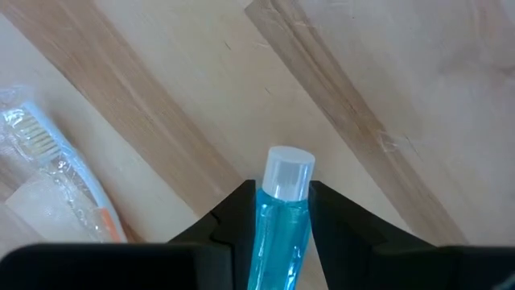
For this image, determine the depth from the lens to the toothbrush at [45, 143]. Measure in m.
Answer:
0.145 m
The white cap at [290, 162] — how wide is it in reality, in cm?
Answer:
2.2 cm
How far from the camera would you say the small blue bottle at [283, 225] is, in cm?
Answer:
13.2 cm
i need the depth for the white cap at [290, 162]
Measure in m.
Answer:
0.124 m
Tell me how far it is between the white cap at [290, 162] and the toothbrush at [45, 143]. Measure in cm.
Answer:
13.6 cm
